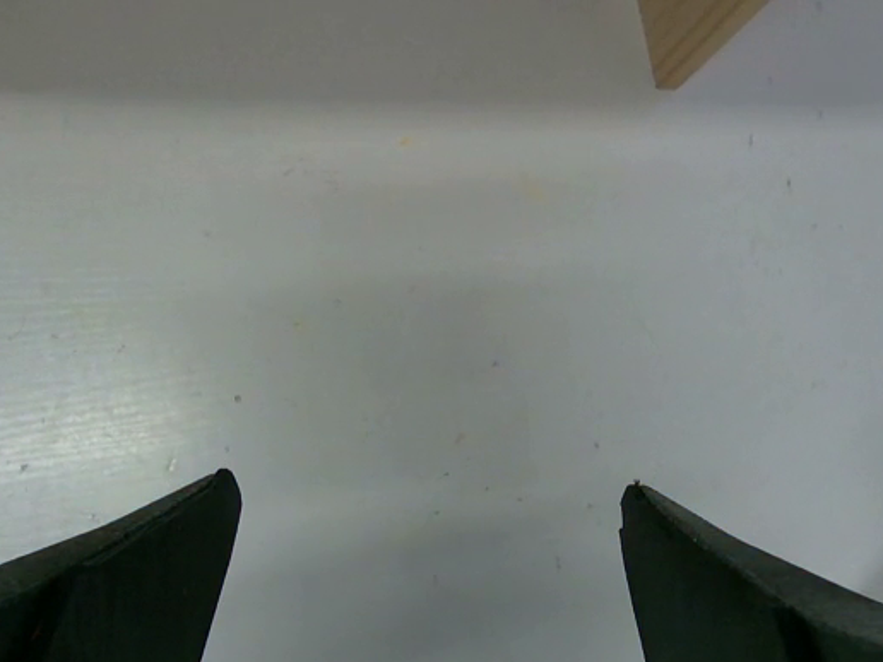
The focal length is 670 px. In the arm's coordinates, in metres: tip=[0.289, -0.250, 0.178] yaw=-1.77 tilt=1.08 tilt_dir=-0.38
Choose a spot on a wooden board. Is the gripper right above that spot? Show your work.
Wooden board: pixel (687, 29)
Where the gripper would land: (326, 511)
Error right in the image ≈ 0.173 m
Error up in the image ≈ 0.255 m
Image right, in the arm's axes = (cos(yaw), sin(yaw)) = (cos(-1.77), sin(-1.77)) = (-0.198, -0.980)
Image up, in the arm's axes = (-sin(yaw), cos(yaw)) = (0.980, -0.198)
Move = error right × image right + error up × image up = 0.173 × (-0.198, -0.980) + 0.255 × (0.980, -0.198) = (0.216, -0.220) m
New position = tip + move = (0.289, -0.250) + (0.216, -0.220) = (0.505, -0.470) m
Length of the move = √(0.216² + (-0.220)²) = 0.308 m
Lined up (within 0.02 m)? 0.308 ≥ 0.02, so no
